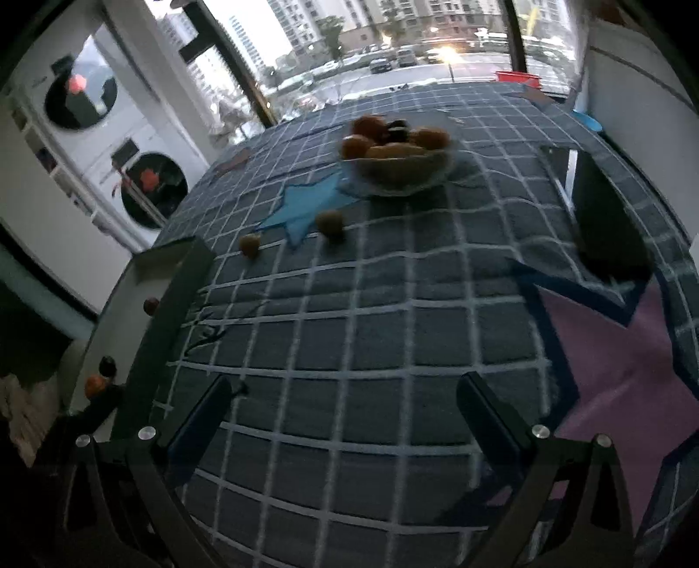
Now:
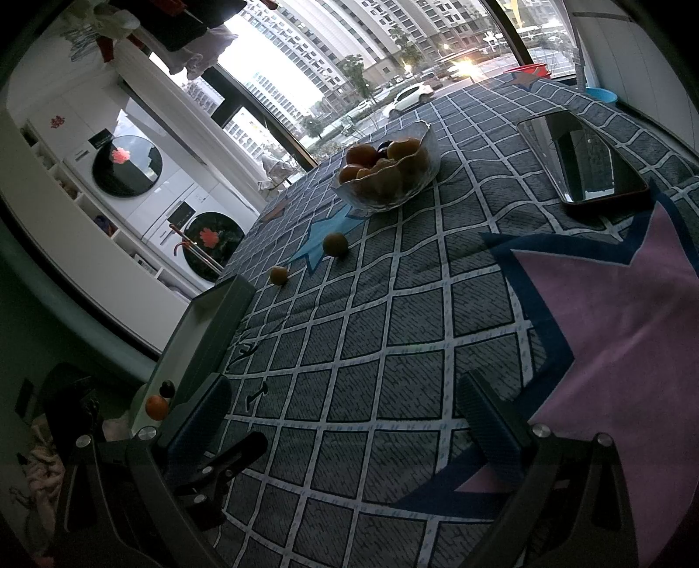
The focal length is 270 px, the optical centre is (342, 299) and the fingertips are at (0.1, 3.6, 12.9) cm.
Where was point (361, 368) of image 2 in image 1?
[379, 384]
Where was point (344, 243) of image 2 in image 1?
[339, 224]
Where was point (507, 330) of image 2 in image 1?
[529, 365]
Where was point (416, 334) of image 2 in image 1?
[442, 355]
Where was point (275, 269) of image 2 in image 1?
[245, 236]
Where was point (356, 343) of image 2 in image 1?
[368, 353]
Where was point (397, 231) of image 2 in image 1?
[406, 226]
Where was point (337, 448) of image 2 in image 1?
[358, 470]
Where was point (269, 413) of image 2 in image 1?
[257, 422]
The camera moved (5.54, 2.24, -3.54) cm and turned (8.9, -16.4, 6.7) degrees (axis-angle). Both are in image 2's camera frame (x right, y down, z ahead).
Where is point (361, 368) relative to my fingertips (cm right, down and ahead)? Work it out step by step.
Match in image 1: (379, 384)
Lens distortion: small
Corrected for the turn = (379, 384) rotated by (-8.9, 16.4, -6.7) degrees = (484, 433)
Parallax in x = 484 − 361 = 123 px
Pixels from centre = 484 − 342 = 142 px
Depth = (focal length × move right − pixels from centre × move ahead) ÷ parallax = (270 × 5.54 − 142 × (-3.54)) ÷ 123 = (1495.8 − (-502.68)) ÷ 123 = 1998.48 ÷ 123 = 16.2 cm
Right of the camera = (x − centre x) × depth ÷ focal length = (361 − 342) × 16.2 ÷ 270 = 1.1 cm
Down from the camera = (y − centre y) × depth ÷ focal length = (368 − 299) × 16.2 ÷ 270 = 4.1 cm
From the fingertips = (right, down, depth) − fingertips = (1.1, 4.1, 16.2) − (0.1, 3.6, 12.9) = (1.0, 0.5, 3.3) cm
If I closed now, would that point be between the fingertips? no
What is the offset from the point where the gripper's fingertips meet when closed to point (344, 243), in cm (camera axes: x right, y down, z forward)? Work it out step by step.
Match in image 1: (339, 224)
Lens distortion: small
Corrected for the turn = (339, 224) rotated by (-8.9, 16.4, -6.7) degrees = (411, 262)
Parallax in x = 411 − 344 = 67 px
Pixels from centre = 411 − 342 = 69 px
Depth = (focal length × move right − pixels from centre × move ahead) ÷ parallax = (270 × 5.54 − 69 × (-3.54)) ÷ 67 = (1495.8 − (-244.26)) ÷ 67 = 1740.06 ÷ 67 = 26.0 cm
Right of the camera = (x − centre x) × depth ÷ focal length = (344 − 342) × 26.0 ÷ 270 = 0.2 cm
Down from the camera = (y − centre y) × depth ÷ focal length = (243 − 299) × 26.0 ÷ 270 = -5.4 cm
From the fingertips = (right, down, depth) − fingertips = (0.2, -5.4, 26.0) − (0.1, 3.6, 12.9) = (0.1, -9.0, 13.1) cm
If I closed now, would that point be between the fingertips? no
